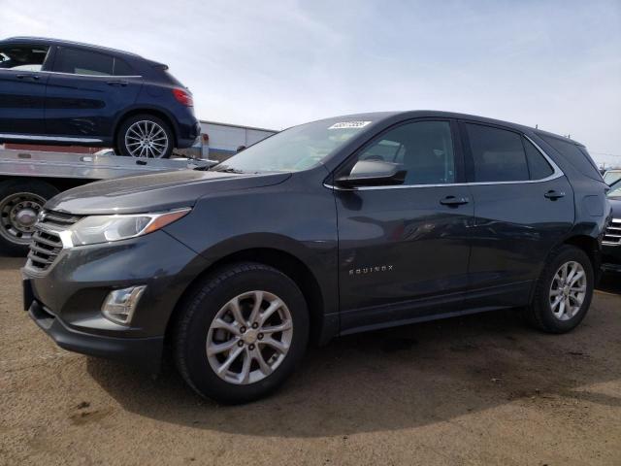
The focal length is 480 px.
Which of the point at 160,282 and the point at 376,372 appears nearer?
the point at 160,282

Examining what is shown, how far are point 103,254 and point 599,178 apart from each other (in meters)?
4.41

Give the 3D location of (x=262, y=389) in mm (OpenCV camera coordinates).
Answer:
(-269, 877, 2697)

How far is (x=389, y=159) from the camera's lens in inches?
130

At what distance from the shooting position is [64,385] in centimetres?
277

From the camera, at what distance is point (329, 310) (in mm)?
2881

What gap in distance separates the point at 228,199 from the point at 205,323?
0.66 m

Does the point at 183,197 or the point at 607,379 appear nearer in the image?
the point at 183,197

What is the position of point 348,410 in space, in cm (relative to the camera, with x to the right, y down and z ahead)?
(21, 99, 268)

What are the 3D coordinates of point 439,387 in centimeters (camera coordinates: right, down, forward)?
(80, 97, 301)

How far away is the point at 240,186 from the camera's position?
2.66 meters

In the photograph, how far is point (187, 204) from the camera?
8.15 ft

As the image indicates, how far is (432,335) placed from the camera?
400 centimetres

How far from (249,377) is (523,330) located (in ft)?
9.05

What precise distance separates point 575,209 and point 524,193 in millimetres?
668

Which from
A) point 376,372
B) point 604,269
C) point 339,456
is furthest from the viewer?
point 604,269

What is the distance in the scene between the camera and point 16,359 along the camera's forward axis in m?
3.05

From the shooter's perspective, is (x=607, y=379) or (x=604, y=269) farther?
(x=604, y=269)

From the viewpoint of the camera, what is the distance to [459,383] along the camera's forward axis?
3.08 meters

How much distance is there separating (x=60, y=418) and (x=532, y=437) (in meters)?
2.42

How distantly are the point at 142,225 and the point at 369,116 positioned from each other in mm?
1838

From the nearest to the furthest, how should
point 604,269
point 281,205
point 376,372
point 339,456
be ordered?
point 339,456, point 281,205, point 376,372, point 604,269

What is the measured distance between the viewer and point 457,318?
456 cm
